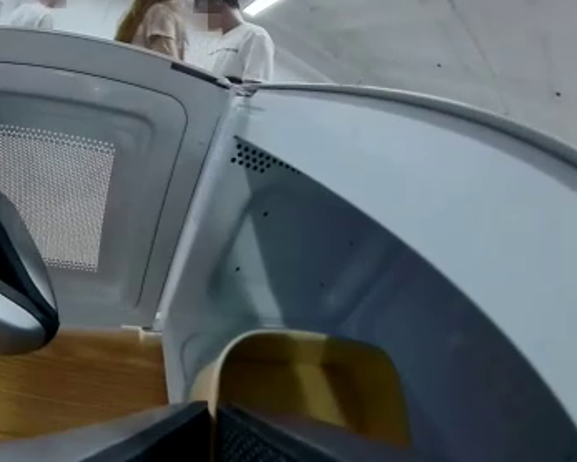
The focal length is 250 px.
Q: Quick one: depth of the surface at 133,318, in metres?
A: Estimated at 0.204 metres.
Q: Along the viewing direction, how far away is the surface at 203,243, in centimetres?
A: I'd estimate 19.7 centimetres.
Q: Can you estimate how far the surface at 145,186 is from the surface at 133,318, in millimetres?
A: Looks like 136 millimetres.
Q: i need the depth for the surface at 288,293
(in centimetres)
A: I'd estimate 27.9 centimetres.
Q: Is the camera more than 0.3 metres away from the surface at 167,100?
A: no
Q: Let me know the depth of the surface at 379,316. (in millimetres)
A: 325 millimetres.
